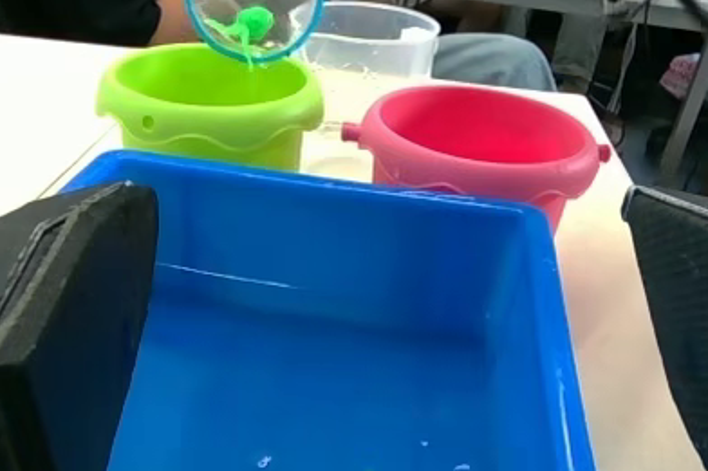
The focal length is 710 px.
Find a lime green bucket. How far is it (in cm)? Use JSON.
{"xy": [176, 87], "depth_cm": 39.2}
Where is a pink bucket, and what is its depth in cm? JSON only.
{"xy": [475, 141], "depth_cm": 38.3}
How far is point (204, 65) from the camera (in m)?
0.395
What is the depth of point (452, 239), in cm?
29.9
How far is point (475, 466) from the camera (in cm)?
25.2
